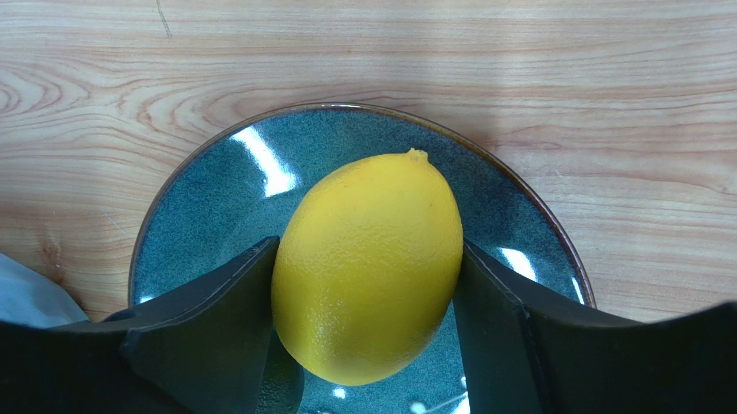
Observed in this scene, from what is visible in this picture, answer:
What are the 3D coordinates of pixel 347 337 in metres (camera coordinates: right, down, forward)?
(-0.005, 0.039, 0.109)

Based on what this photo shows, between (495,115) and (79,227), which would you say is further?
(79,227)

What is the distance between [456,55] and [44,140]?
0.748 feet

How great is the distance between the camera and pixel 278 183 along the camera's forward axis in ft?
0.54

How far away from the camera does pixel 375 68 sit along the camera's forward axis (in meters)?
0.16

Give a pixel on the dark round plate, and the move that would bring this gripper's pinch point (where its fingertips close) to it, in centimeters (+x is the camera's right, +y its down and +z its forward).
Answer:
(208, 198), offset (-7.0, -2.0, 1.9)

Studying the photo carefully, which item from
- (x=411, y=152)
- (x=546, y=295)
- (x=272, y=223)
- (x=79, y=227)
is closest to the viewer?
(x=546, y=295)

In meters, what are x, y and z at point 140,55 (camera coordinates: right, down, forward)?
(-0.113, -0.076, 0.186)

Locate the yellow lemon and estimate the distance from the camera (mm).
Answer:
(368, 267), 108 mm

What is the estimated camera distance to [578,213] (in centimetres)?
15.6

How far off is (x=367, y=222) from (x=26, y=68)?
223 millimetres

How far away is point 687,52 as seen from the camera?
13.8 centimetres

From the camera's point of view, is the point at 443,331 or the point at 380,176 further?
the point at 443,331

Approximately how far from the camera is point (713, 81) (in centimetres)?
13.8

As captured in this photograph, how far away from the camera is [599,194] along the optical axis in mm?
153

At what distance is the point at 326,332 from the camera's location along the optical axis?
110 millimetres

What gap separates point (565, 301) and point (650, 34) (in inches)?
4.74

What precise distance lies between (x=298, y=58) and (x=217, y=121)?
5.2 centimetres

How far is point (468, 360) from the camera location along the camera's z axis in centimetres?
12.0
